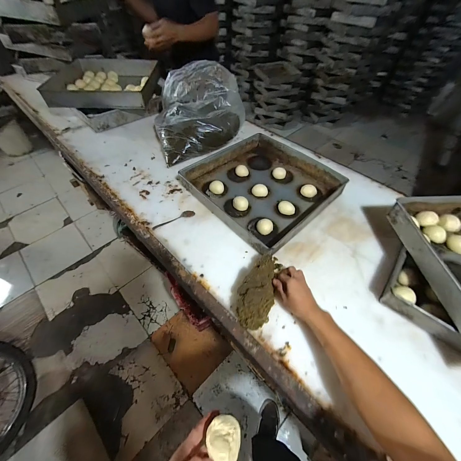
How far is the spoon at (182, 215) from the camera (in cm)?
67.0
